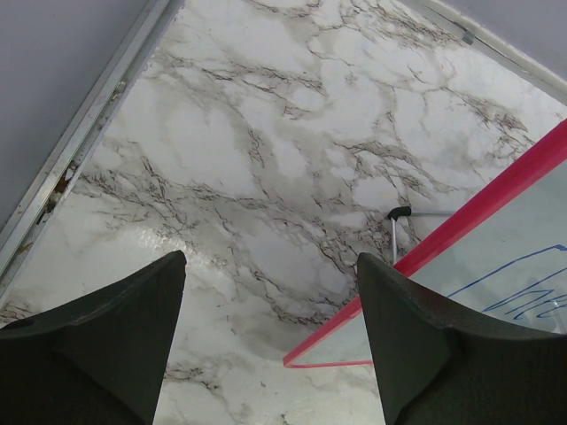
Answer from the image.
Operator: Roughly how far is pixel (84, 25) from pixel (64, 68) in the actual scene?
a. 29 mm b. 14 mm c. 20 mm d. 42 mm
Robot: d
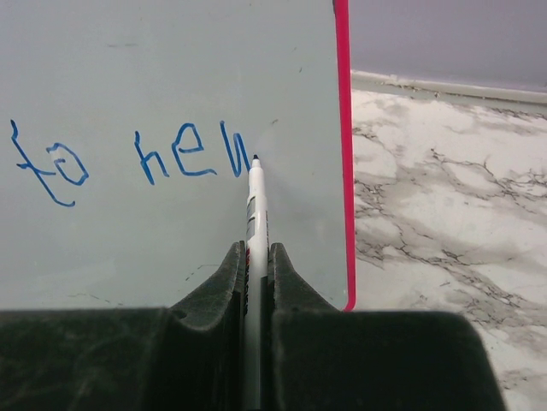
Operator: Roughly how far is pixel (15, 34) from pixel (172, 266) in the actual scene?
a. 155 mm b. 17 mm c. 35 mm d. 74 mm
Robot: a
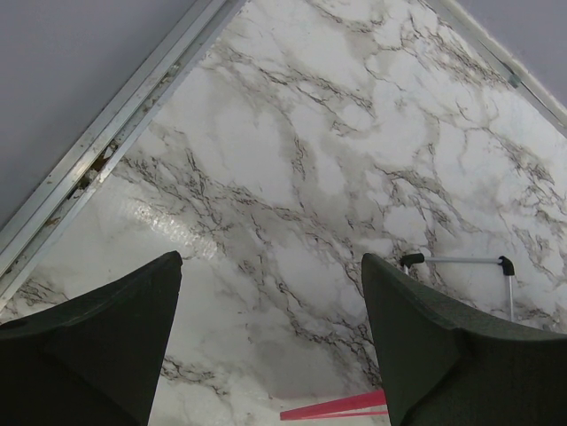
Operator: Roughly how far is pixel (110, 303) from pixel (60, 229) in the actual scene?
a. 223 mm b. 112 mm
Robot: a
